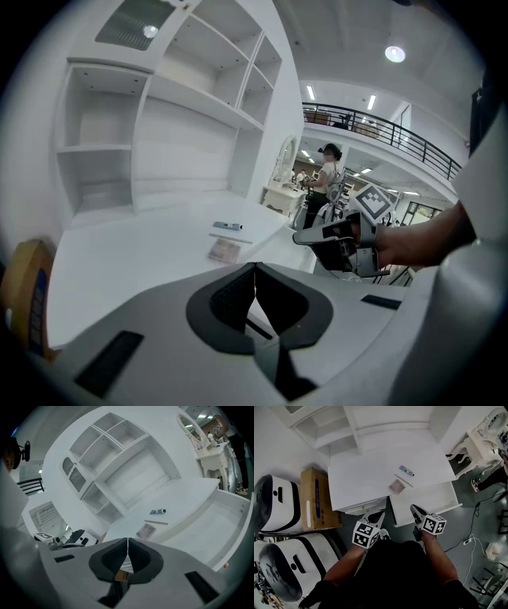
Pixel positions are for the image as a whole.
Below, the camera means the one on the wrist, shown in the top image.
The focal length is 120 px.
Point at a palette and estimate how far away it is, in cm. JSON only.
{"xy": [225, 252], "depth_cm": 34.3}
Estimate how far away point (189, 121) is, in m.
0.568
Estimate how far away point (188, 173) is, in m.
0.703
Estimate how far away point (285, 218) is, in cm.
73.6
